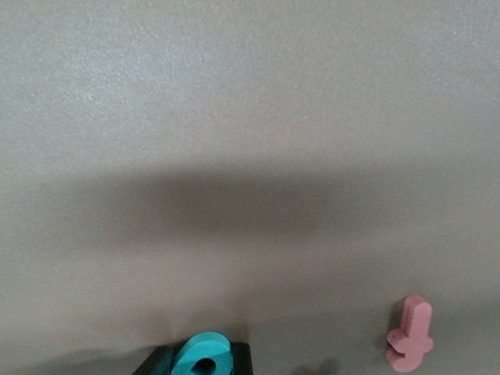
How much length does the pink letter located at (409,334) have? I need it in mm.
Around 34 mm.
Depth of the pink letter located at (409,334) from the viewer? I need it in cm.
Around 15.6 cm.
